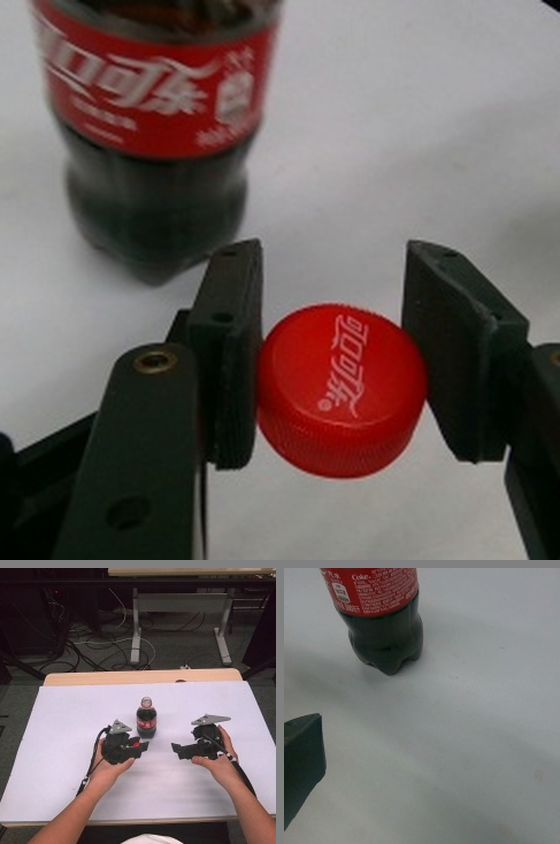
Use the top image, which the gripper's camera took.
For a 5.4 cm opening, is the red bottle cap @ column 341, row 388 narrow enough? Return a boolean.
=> true
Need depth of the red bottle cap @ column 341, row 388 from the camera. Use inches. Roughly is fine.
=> 3 in
